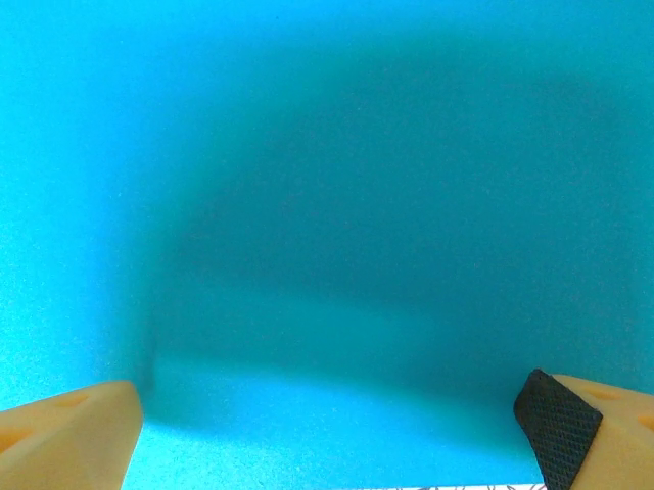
Query: Depth to the spot at pixel (451, 353), please. Use centimetres. Roughly is fine.
Result: 9 centimeters
Query: Q: distance between the spot at pixel (366, 472) and the spot at pixel (332, 277)? Use centimetres. Roughly is fine.
Result: 5 centimeters
Query: Depth estimate for the spot at pixel (172, 79), please. Use centimetres. Roughly is fine.
Result: 10 centimeters
Query: need distance the spot at pixel (151, 330) to the spot at pixel (394, 172)
Use centimetres. Roughly is fine.
Result: 7 centimeters
